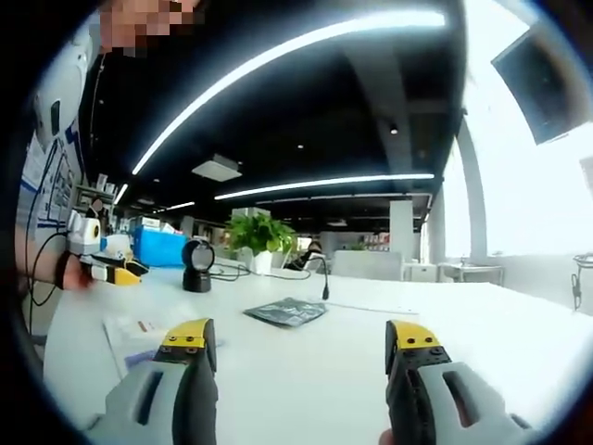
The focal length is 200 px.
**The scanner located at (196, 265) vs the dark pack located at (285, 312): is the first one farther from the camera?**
Yes

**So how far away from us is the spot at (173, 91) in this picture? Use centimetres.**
172 centimetres

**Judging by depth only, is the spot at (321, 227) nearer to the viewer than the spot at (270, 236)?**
No

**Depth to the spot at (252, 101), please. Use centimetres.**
221 centimetres

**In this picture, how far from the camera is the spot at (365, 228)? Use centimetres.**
561 centimetres

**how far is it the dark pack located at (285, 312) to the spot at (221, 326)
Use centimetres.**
14 centimetres

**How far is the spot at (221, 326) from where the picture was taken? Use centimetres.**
26 centimetres

